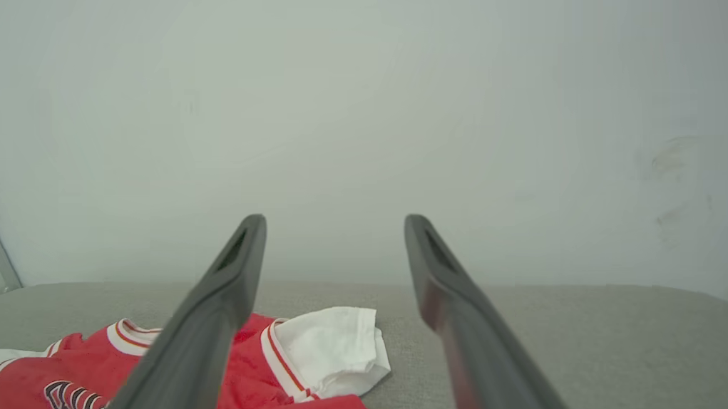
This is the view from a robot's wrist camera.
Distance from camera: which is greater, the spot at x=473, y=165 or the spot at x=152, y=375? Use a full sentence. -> Of the two, the spot at x=473, y=165 and the spot at x=152, y=375, the farther is the spot at x=473, y=165.
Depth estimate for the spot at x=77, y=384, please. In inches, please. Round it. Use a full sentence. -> Relative to the camera, the spot at x=77, y=384 sits at a depth of 11 inches.
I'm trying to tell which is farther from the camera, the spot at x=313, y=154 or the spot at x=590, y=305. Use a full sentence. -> Of the spot at x=313, y=154 and the spot at x=590, y=305, the one with the larger depth is the spot at x=313, y=154.
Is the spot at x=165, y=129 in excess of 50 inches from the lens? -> no
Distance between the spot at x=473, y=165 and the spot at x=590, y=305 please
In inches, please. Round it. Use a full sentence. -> The Euclidean distance from the spot at x=473, y=165 to the spot at x=590, y=305 measures 10 inches.
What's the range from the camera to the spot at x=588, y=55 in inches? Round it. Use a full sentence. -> The spot at x=588, y=55 appears at a camera distance of 20 inches.
